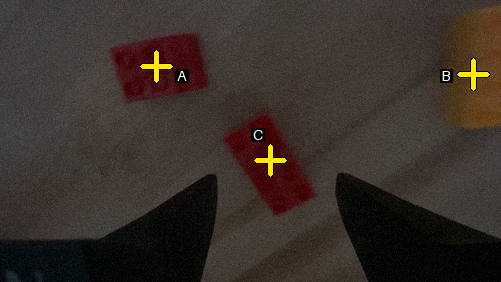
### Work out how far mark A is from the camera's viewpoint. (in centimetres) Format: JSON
{"answer_cm": 14.1}

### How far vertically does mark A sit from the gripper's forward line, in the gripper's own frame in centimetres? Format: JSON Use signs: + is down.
{"down_cm": -4.8}

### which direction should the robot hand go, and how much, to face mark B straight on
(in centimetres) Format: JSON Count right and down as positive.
{"right_cm": 10.9, "down_cm": -4.4}

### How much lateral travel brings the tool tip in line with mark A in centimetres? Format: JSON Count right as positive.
{"right_cm": -6.4}

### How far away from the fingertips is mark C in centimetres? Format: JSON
{"answer_cm": 4.8}

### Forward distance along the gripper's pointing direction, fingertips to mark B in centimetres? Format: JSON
{"answer_cm": 4.4}

